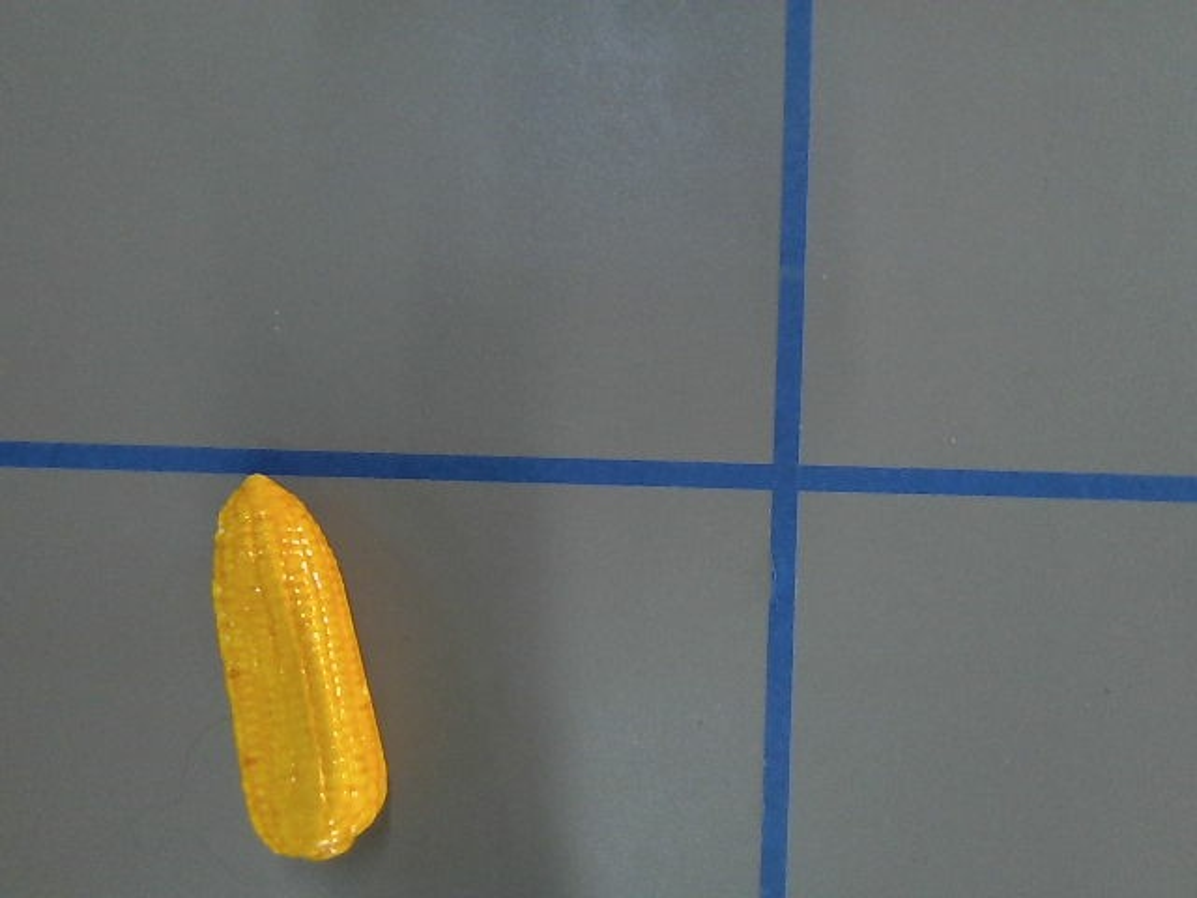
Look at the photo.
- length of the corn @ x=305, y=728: 13.6 centimetres
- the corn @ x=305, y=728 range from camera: 29.6 centimetres
